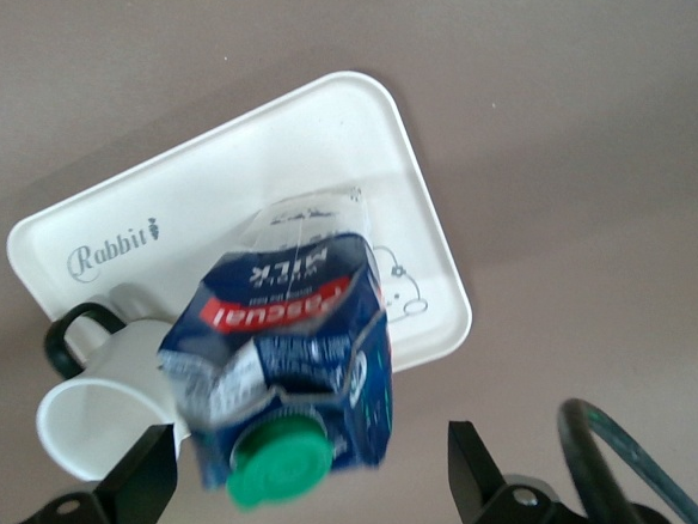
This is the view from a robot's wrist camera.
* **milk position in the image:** (286, 361)
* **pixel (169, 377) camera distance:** 15.3cm
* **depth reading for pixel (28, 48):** 29.3cm
